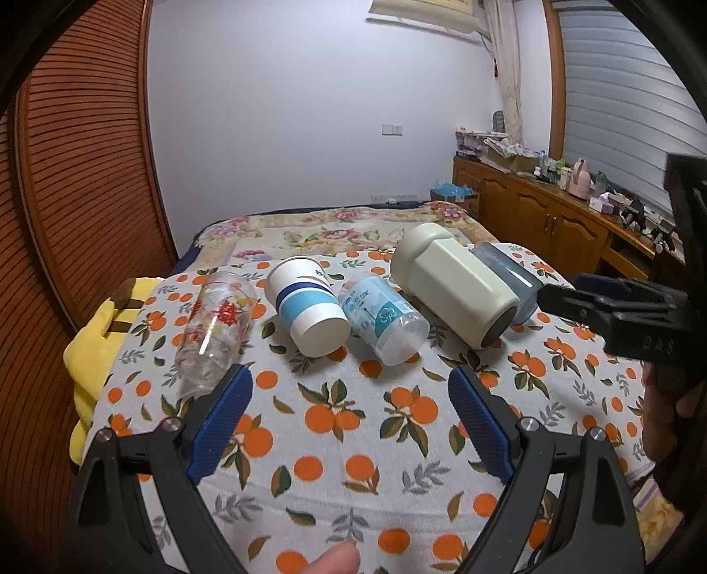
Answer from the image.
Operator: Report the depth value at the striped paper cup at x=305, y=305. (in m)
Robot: 0.234
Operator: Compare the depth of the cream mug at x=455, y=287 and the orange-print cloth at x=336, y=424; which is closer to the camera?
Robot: orange-print cloth
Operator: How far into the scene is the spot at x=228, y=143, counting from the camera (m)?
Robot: 1.660
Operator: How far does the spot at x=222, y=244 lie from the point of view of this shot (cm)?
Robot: 103.9
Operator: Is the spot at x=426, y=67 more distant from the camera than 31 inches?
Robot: yep
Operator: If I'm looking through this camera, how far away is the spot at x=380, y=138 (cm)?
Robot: 189.1
